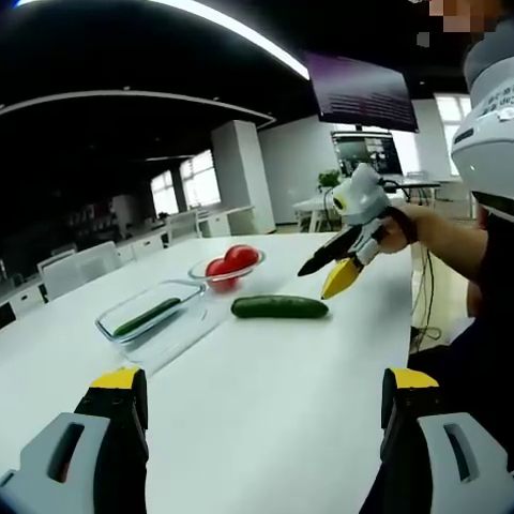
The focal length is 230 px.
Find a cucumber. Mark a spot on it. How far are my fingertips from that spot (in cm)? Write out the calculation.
Where the fingertips would meet: pixel (258, 346), depth ≈ 12.4 cm
Cucumber: pixel (271, 305), depth ≈ 34.6 cm
Ahead = object depth - fingertip depth = 34.6 - 12.4 = 22.2 cm
Right of the fingertips ≈ 1.6 cm
Down from the fingertips ≈ 2.2 cm
Total distance = √(ahead² + right² + down²) = √(22.2² + 1.6² + 2.2²) = 22.4 cm
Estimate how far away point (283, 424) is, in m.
0.165
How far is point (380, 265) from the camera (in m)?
0.453
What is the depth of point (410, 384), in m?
0.071
